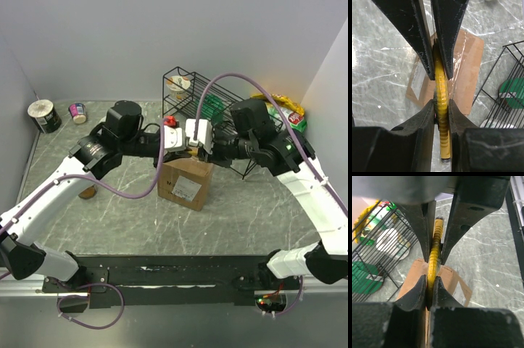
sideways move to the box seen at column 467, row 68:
Right: 4.7 centimeters.
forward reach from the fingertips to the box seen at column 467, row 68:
12.8 centimeters.
